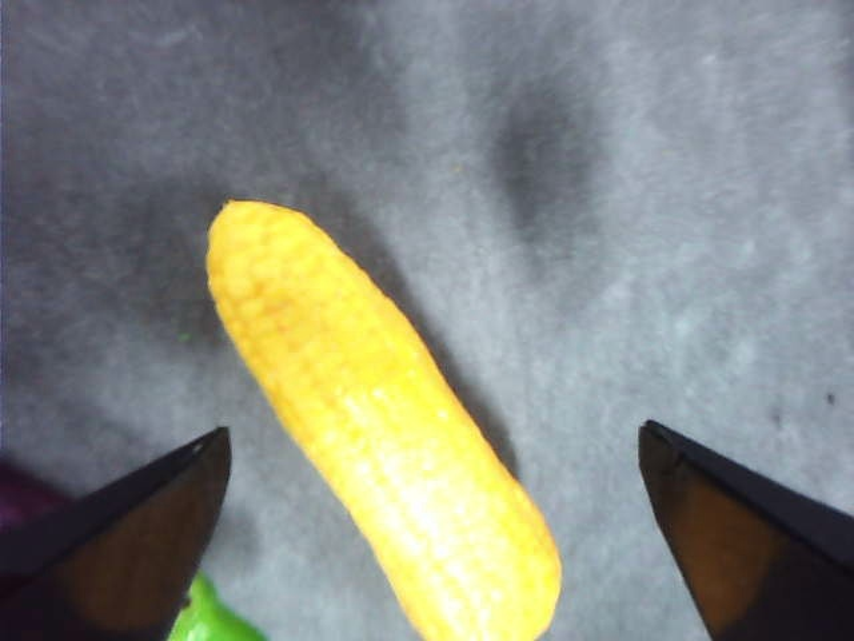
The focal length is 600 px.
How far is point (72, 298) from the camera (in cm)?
15.2
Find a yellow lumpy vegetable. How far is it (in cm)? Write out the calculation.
Location: (354, 386)
Opposite edges: (314, 464), (443, 380)
Span in the image = sqrt((443 - 314)^2 + (464 - 380)^2) = 154 px
True span: about 3.7 cm
Distance from the camera = focal length * true span / span in the image = 600 * 3.7 / 154 = 14.4 cm
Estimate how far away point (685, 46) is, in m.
0.19
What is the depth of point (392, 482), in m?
0.14
